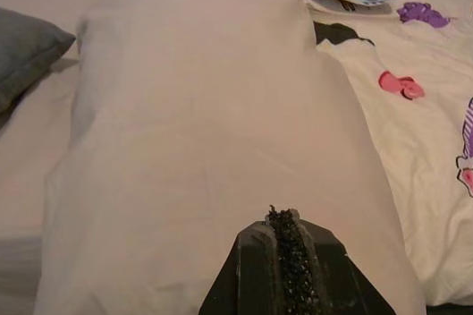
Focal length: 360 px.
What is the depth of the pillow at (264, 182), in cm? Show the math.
Actual span ≈ 34.6 cm
Edge pixels: (46, 212), (382, 166)
Apparent span = √((382 - 46)² + (212 - 166)²) = 339 px
Distance from the camera = focal length · actual span / apparent span = 360 · 34.6 / 339 = 36.7 cm
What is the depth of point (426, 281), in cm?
43.9
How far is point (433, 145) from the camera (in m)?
0.491
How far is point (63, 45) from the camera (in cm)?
58.8
